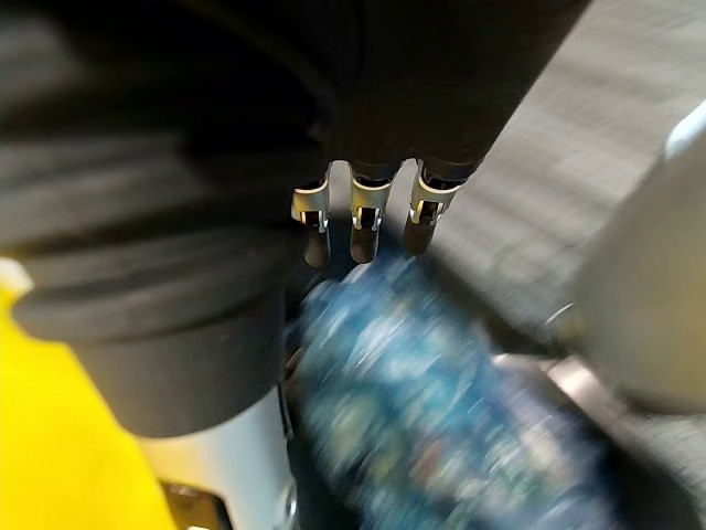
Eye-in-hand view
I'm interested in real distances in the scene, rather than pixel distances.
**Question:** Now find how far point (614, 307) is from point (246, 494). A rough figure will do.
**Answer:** The distance is about 19 cm.

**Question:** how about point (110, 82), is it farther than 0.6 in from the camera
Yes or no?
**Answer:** Yes.

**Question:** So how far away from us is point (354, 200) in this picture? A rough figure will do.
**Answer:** Its depth is about 15 cm.

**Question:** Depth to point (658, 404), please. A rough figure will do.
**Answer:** Roughly 15 cm from the viewpoint.

